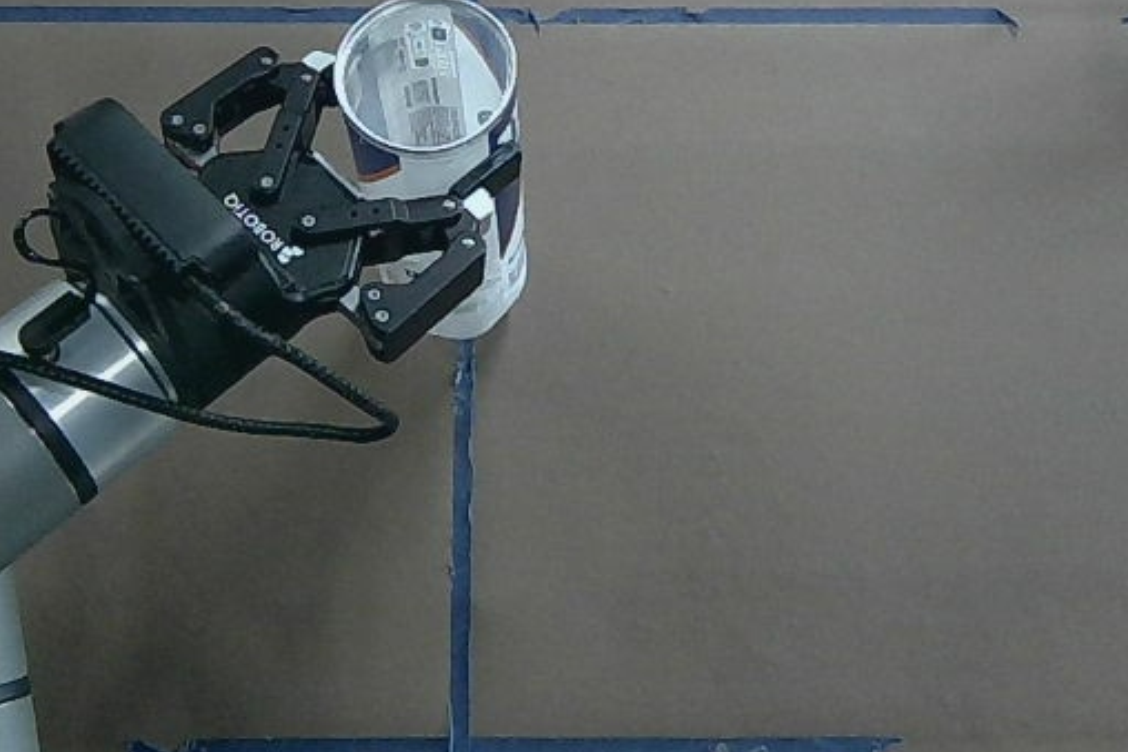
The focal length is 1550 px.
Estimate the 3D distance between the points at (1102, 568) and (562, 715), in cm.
28.4
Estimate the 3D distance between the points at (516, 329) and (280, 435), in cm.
13.5
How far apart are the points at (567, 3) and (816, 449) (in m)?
0.29
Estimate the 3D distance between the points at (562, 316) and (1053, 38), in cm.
33.1
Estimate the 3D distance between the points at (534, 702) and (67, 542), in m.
0.25
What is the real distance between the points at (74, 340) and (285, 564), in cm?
26.6
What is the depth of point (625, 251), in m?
0.85
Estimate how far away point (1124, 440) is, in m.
0.82
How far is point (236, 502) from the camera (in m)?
0.80
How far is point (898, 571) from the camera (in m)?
0.79
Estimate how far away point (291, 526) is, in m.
0.79
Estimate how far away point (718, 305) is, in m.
0.84
